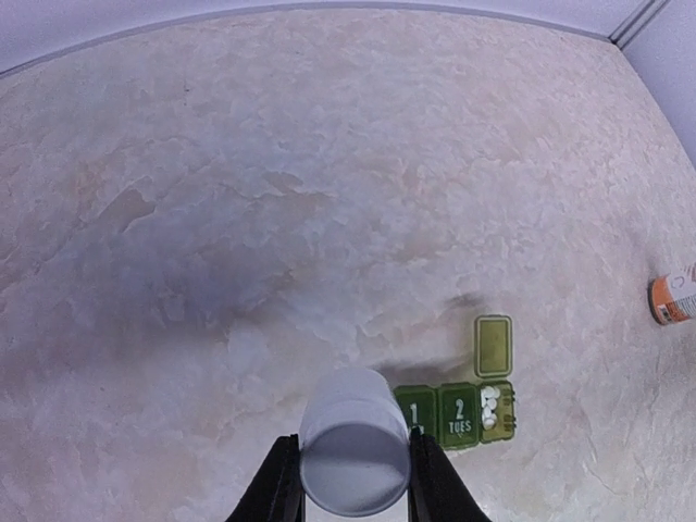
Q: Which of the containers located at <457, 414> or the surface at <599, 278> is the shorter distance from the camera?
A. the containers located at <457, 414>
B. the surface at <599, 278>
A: A
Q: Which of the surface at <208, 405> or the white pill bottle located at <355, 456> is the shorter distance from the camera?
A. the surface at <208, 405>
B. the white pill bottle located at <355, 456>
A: B
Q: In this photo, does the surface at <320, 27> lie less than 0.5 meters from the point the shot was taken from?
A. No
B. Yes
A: B
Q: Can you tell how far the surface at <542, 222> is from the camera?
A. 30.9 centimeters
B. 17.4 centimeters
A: A
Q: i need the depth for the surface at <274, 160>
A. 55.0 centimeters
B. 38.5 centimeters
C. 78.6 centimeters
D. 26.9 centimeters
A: D
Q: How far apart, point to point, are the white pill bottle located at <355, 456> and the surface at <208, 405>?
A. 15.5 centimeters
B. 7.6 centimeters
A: A
